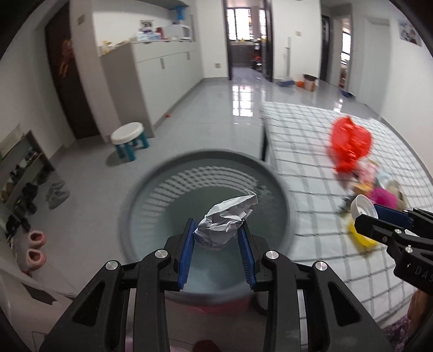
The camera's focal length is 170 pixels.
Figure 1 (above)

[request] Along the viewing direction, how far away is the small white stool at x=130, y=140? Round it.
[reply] about 1.01 metres
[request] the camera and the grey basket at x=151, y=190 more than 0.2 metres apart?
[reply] yes
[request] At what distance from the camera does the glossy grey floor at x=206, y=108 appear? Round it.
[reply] about 1.69 metres
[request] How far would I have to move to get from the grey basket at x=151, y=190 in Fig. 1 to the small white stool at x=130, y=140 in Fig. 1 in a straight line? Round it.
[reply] about 0.91 metres
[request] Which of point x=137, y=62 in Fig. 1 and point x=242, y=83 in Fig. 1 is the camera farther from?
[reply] point x=242, y=83 in Fig. 1
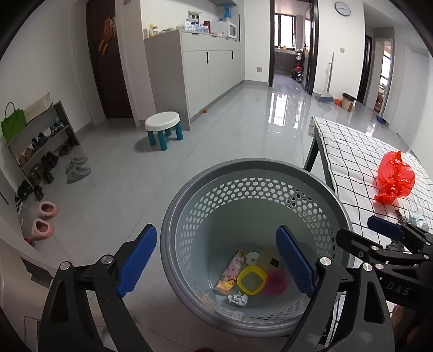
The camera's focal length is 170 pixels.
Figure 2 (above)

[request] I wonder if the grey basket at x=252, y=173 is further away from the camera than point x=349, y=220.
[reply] yes
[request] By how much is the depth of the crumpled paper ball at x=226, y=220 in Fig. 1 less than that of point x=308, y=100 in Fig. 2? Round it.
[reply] 2.02 metres
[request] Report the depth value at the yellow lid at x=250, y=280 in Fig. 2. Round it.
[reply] about 0.34 metres
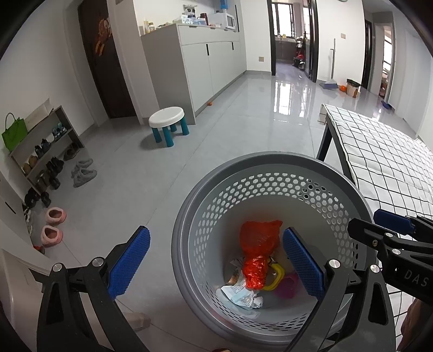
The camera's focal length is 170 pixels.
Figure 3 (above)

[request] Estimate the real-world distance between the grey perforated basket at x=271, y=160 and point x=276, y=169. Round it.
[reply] about 0.02 metres
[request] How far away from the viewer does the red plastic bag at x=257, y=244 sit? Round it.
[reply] about 0.32 metres
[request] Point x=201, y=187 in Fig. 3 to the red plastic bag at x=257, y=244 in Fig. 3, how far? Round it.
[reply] about 0.19 metres
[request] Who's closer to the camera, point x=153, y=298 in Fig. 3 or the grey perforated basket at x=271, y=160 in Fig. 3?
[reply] the grey perforated basket at x=271, y=160 in Fig. 3
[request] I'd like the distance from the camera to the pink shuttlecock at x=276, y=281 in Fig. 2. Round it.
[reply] about 0.31 metres
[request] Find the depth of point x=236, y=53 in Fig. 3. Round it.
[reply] about 1.86 metres
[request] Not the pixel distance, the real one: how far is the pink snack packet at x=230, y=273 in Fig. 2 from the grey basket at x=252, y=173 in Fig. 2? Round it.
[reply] about 0.25 metres
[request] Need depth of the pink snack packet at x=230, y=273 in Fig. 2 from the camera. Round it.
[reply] about 0.36 metres
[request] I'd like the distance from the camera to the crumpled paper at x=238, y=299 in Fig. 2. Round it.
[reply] about 0.31 metres
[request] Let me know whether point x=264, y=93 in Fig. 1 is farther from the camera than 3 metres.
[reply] no
